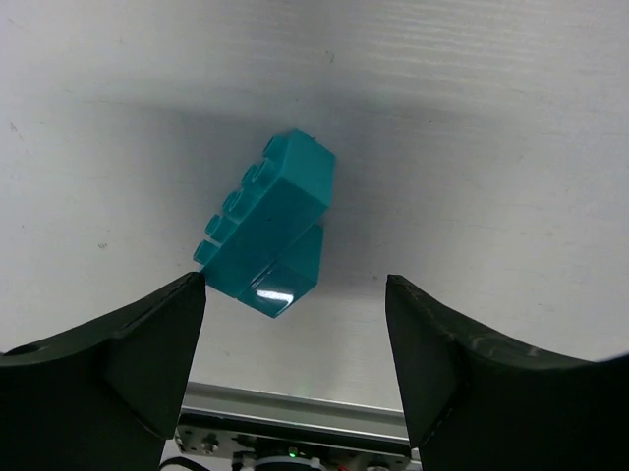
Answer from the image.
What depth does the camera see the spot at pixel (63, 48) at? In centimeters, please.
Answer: 12.7
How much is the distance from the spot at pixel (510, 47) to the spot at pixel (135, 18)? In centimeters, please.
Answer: 11.4
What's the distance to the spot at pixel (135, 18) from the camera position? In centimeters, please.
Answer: 11.8
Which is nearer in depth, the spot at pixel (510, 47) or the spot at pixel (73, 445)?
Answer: spot at pixel (73, 445)
